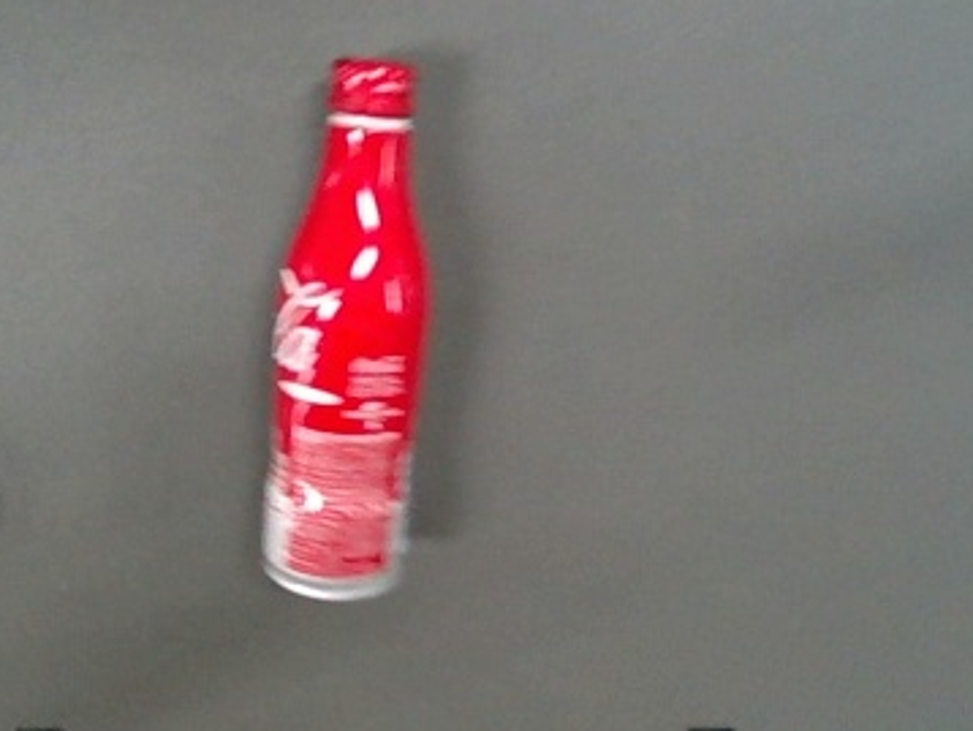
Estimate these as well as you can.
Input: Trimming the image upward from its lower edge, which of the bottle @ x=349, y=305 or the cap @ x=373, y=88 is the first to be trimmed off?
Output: The bottle
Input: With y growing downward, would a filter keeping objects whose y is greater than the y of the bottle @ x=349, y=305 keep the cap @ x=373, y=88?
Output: No
